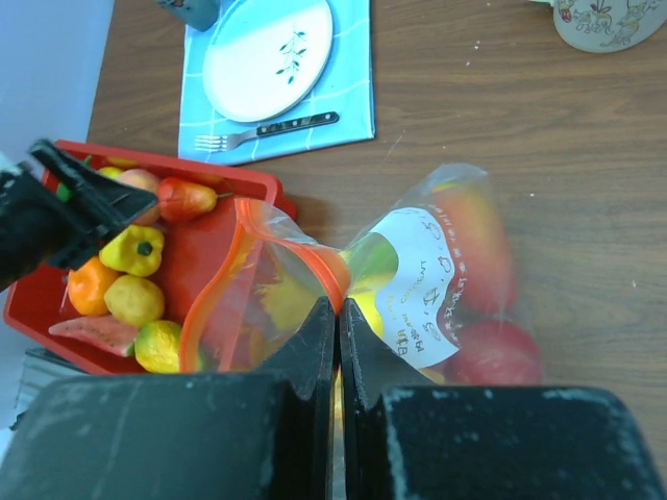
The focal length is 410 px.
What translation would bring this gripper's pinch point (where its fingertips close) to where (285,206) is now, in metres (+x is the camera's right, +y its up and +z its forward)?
(-0.065, 0.076, 0.328)

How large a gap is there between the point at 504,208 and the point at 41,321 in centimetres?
68.7

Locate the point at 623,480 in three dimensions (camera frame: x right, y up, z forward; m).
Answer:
(0.020, -0.016, 0.029)

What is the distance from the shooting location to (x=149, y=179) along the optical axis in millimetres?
555

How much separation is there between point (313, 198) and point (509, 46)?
0.902ft

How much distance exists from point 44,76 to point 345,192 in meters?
0.576

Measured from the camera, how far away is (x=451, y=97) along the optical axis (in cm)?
45.5

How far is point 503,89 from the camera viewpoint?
43.2cm

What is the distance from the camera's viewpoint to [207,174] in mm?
486

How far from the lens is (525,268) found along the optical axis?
1.313 ft

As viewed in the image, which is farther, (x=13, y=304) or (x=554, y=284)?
(x=13, y=304)

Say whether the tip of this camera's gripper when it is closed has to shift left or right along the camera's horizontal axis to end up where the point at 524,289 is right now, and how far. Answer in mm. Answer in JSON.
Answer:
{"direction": "right", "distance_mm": 180}

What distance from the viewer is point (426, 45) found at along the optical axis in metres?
0.475

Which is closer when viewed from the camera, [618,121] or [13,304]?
[618,121]

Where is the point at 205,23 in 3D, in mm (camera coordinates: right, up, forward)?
(-206, 353, 614)

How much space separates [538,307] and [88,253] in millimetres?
431

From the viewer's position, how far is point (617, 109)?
38.6 cm

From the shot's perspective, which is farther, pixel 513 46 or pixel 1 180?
pixel 513 46

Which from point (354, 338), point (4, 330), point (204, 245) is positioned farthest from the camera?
point (4, 330)

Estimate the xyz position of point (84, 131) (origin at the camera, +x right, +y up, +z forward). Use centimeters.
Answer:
(-46.4, 22.5, 73.2)

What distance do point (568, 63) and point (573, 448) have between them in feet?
1.583

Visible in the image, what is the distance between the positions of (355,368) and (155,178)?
0.559 m

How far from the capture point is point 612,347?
0.362 m

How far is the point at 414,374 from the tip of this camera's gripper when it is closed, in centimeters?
6.9

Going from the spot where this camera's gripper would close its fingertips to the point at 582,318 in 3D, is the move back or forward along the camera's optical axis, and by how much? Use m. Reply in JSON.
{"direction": "forward", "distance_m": 0.226}

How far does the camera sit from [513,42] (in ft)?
1.426

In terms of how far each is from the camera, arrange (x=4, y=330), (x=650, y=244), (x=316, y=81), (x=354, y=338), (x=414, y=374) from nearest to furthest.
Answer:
(x=414, y=374) < (x=354, y=338) < (x=650, y=244) < (x=316, y=81) < (x=4, y=330)
